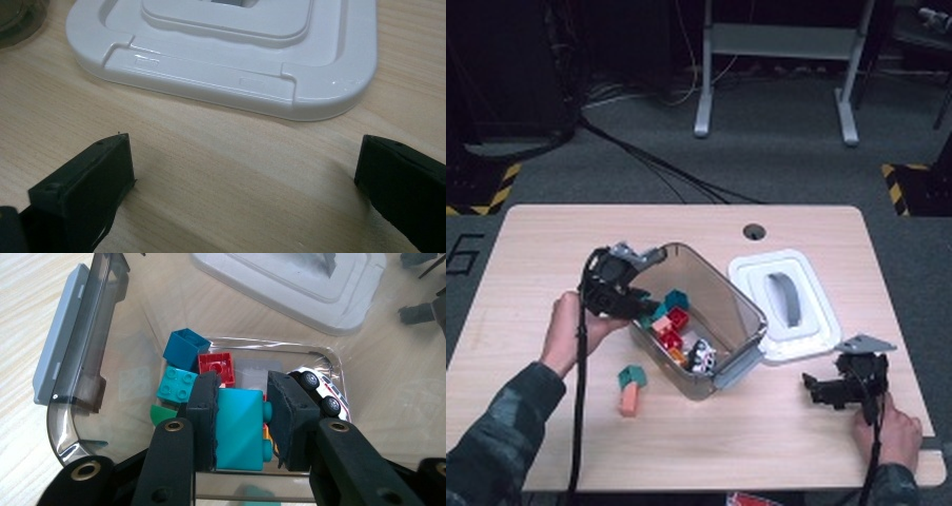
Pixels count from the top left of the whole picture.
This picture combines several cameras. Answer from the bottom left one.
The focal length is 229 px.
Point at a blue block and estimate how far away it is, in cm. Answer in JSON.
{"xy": [185, 348], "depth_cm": 21.6}
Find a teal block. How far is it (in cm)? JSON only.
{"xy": [239, 427], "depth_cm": 9.3}
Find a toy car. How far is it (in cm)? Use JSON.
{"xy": [322, 392], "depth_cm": 19.8}
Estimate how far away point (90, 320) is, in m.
0.116
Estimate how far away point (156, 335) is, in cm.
21.2
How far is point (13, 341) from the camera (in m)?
0.242
